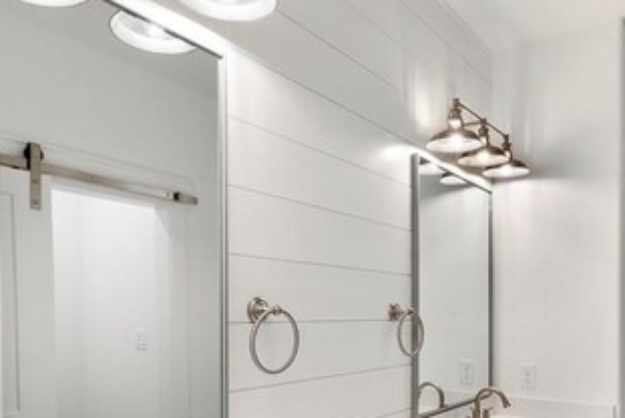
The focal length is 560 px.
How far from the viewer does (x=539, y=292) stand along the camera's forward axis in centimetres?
254

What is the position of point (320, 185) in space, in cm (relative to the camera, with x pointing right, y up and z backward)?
(3, 6, -176)

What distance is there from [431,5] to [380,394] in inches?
61.4

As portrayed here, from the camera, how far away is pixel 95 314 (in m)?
1.23

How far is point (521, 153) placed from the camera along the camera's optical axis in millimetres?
2750

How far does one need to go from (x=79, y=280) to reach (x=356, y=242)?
92 centimetres

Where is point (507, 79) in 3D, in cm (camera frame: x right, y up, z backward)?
(98, 63, -287)

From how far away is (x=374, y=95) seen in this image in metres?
2.04

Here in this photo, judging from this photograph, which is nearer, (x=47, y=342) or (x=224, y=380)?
(x=47, y=342)

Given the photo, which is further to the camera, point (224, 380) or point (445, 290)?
point (445, 290)

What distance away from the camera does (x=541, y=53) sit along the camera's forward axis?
9.09 ft

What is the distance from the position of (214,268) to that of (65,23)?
1.91ft

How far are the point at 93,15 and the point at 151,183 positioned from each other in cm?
35

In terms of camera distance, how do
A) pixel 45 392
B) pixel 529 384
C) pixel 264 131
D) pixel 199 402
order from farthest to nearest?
pixel 529 384 → pixel 264 131 → pixel 199 402 → pixel 45 392

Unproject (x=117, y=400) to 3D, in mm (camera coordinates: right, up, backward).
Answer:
(-423, -424, -1229)

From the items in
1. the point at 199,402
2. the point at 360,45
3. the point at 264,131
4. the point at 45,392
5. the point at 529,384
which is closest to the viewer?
the point at 45,392

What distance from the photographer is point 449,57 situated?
8.21 ft

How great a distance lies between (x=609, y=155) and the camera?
2.44 metres

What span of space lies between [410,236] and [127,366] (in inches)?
47.9

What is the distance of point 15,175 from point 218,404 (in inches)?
26.0

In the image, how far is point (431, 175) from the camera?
2.33 m

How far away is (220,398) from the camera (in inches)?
53.4
